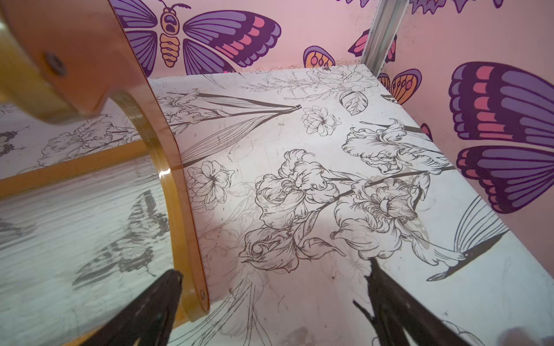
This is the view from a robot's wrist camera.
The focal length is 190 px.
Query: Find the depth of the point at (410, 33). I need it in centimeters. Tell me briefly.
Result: It's roughly 33.7 centimeters from the lens.
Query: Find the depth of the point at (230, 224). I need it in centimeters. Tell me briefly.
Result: It's roughly 19.2 centimeters from the lens.
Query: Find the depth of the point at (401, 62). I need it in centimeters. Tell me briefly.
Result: It's roughly 36.2 centimeters from the lens.
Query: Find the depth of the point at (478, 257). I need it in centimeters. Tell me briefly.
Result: It's roughly 17.1 centimeters from the lens.
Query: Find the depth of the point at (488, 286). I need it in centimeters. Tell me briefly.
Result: It's roughly 15.7 centimeters from the lens.
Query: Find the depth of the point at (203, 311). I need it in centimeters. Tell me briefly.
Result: It's roughly 13.2 centimeters from the lens.
